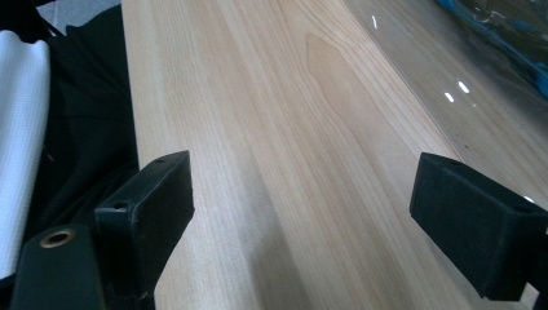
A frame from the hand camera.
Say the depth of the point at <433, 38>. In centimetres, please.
16.8 cm
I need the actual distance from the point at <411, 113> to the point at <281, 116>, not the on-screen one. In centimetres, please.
7.0 cm
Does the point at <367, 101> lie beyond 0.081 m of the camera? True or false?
true
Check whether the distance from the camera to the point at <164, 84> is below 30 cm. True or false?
true
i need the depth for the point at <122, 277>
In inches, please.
2.6 in
